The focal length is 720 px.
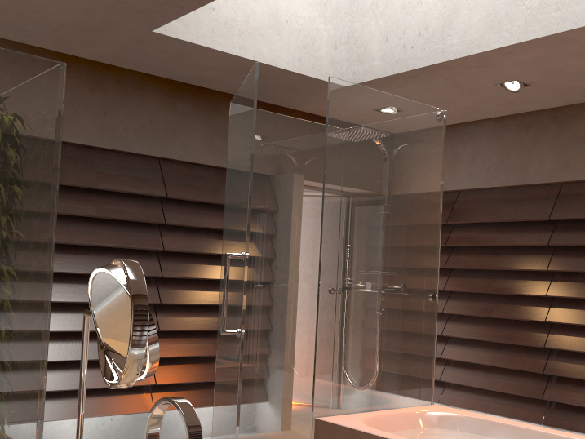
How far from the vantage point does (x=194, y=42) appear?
4246mm

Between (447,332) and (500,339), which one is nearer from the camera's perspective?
(500,339)

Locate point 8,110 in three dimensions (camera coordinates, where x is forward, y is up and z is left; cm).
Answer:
(219, 32, 83)

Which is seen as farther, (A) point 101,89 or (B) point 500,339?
(B) point 500,339

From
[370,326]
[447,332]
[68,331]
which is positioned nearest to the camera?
[370,326]

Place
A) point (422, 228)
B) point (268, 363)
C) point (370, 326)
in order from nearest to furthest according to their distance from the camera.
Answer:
point (370, 326)
point (422, 228)
point (268, 363)

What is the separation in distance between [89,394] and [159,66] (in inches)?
87.3

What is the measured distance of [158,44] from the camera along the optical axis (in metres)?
4.31

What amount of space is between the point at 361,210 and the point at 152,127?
82.2 inches

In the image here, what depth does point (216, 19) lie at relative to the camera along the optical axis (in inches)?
171

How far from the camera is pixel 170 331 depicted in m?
5.28

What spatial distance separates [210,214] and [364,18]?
1804 millimetres

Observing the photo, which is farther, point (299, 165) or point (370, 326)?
point (299, 165)

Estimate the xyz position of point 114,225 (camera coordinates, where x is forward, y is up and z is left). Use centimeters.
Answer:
(504, -4, 122)

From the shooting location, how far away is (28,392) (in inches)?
86.1

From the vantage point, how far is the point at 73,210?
15.7ft

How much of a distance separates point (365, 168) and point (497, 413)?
8.95 feet

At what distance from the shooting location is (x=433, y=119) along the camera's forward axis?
4.13m

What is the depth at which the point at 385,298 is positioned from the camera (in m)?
3.85

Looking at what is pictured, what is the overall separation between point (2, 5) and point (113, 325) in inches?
130

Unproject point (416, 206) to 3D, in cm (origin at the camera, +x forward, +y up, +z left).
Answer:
(403, 8, -69)

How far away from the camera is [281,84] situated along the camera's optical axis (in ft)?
16.4

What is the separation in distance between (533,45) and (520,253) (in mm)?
2084
